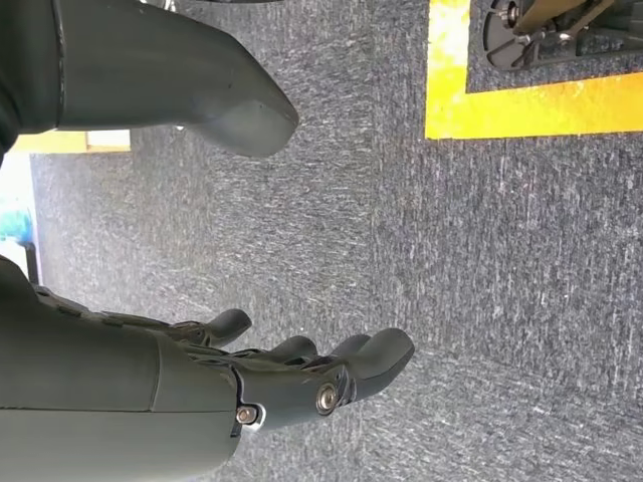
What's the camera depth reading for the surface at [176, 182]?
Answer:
Around 110.5 centimeters
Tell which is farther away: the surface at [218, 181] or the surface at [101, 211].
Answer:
The surface at [101, 211]
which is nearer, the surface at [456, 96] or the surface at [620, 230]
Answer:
The surface at [620, 230]
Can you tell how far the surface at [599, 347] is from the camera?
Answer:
Around 48.3 centimeters
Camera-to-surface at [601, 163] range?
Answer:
Around 47.1 centimeters
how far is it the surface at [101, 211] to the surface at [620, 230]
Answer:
Around 148.5 centimeters
